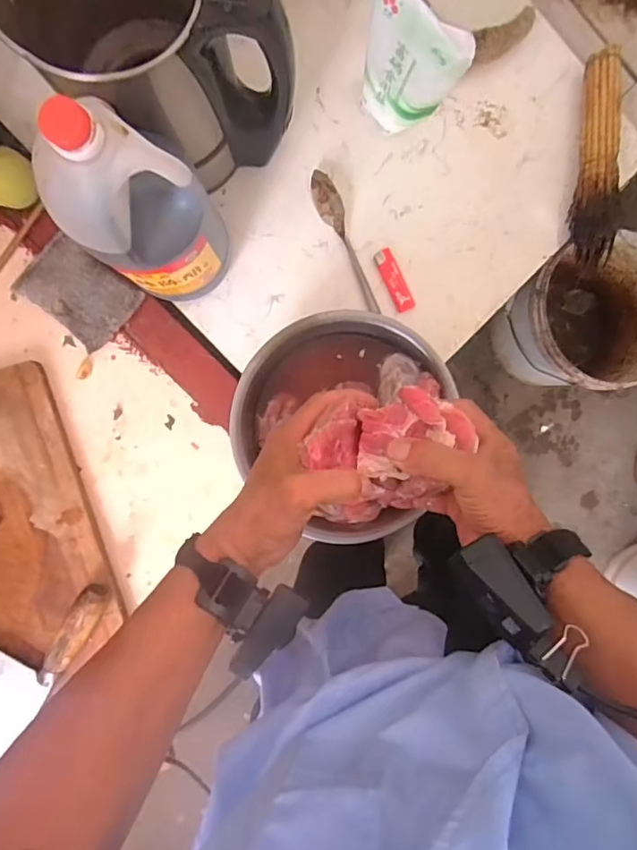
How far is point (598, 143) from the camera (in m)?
0.631
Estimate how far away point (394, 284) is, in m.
0.646
